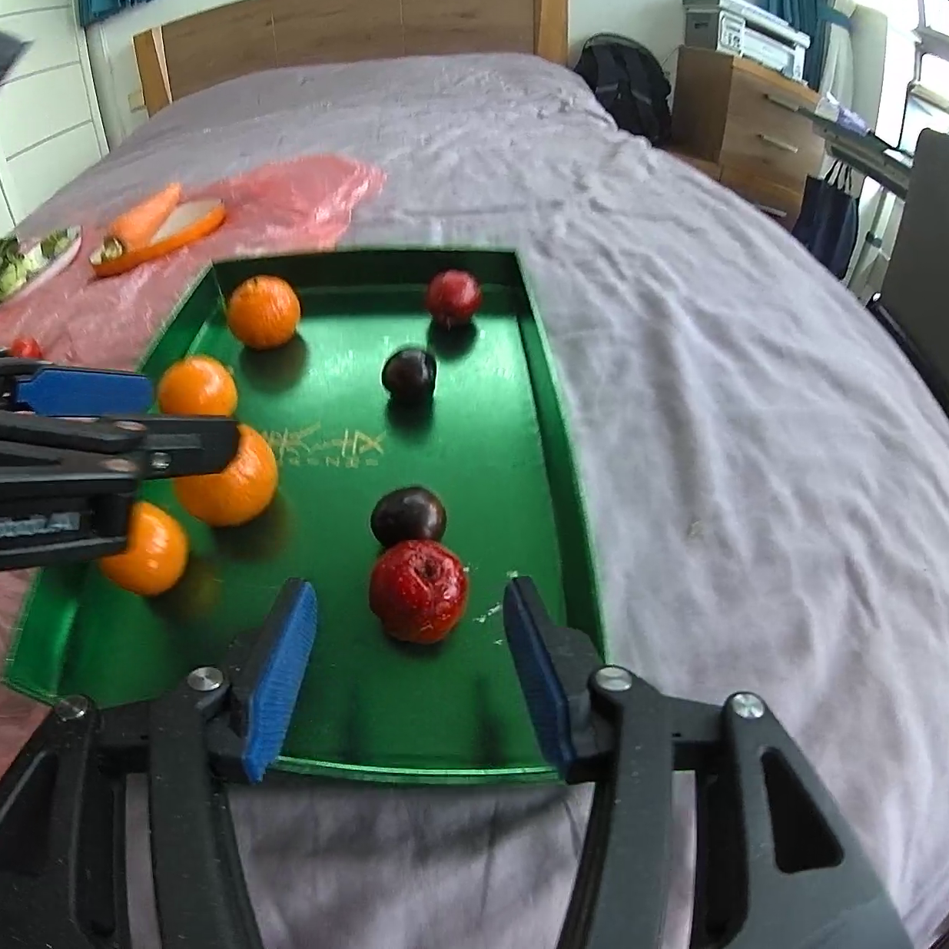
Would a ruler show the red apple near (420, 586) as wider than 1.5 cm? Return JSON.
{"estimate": true}
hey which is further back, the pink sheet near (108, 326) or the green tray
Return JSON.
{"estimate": "pink sheet"}
